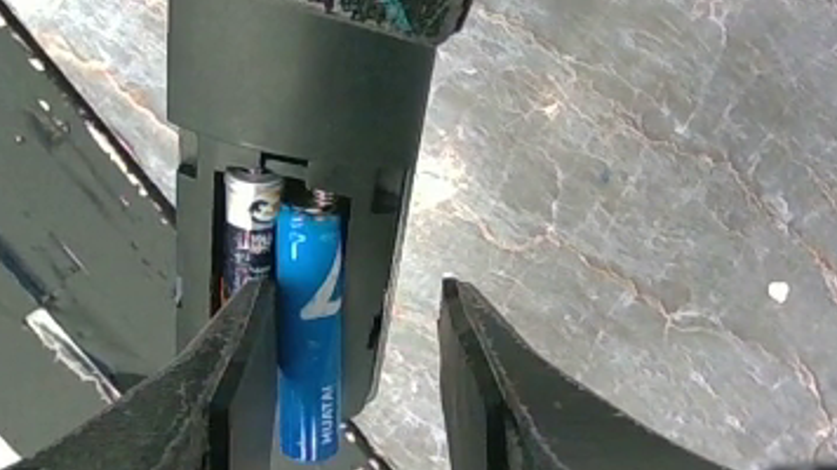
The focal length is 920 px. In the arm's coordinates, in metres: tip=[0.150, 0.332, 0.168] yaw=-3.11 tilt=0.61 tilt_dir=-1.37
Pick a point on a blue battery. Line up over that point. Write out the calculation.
Blue battery: at (304, 334)
Going straight down, the gripper lands at: (355, 297)
Error right in the picture ~ -0.007 m
Error up in the picture ~ -0.004 m
Picture right, in the arm's axes = (cos(yaw), sin(yaw)) = (cos(-3.11), sin(-3.11)) = (-1.000, -0.032)
Picture up, in the arm's axes = (-sin(yaw), cos(yaw)) = (0.032, -1.000)
Move = error right * picture right + error up * picture up = -0.007 * (-1.000, -0.032) + (-0.004) * (0.032, -1.000) = (0.007, 0.004) m
Goal = tip + move = (0.150, 0.332) + (0.007, 0.004) = (0.157, 0.336) m
Distance to move = sqrt(0.007**2 + 0.004**2) = 0.008 m
Lined up to begin with (within 0.02 m)? 0.008 < 0.02, so yes
